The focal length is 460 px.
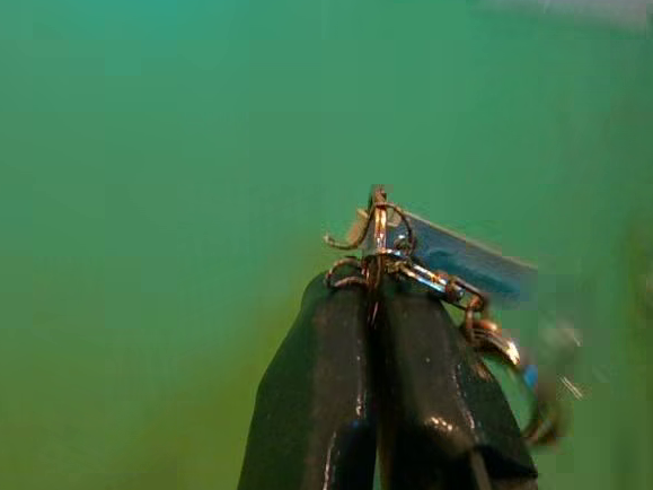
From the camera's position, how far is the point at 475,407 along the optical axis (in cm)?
6.3

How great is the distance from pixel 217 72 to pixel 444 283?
0.07 m

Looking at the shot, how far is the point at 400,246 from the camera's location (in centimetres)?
10.3

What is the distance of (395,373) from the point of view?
0.07 meters

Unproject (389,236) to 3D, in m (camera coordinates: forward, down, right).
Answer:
(0.105, -0.002, 0.014)

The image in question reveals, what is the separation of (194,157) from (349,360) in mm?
69

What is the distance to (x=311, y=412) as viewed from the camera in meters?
0.06

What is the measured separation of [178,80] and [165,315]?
0.187 feet

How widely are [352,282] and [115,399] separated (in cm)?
6.5

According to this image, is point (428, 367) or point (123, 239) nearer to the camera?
point (428, 367)

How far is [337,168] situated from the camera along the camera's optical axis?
13.3cm

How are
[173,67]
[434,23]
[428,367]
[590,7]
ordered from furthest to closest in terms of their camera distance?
1. [590,7]
2. [434,23]
3. [173,67]
4. [428,367]

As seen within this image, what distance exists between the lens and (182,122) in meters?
0.11

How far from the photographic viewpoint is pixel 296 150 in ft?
0.41

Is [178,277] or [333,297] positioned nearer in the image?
[333,297]

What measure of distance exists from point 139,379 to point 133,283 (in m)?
0.02

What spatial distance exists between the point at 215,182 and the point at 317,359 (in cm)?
6.5

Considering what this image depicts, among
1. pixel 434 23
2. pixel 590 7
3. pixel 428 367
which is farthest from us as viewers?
pixel 590 7

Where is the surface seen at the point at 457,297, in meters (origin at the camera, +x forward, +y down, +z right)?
(0.091, 0.010, 0.026)

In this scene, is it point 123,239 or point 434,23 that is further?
point 434,23

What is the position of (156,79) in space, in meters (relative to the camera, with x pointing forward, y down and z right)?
(0.105, -0.038, -0.039)

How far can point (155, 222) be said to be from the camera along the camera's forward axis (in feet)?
0.36

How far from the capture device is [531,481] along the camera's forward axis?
0.200 ft
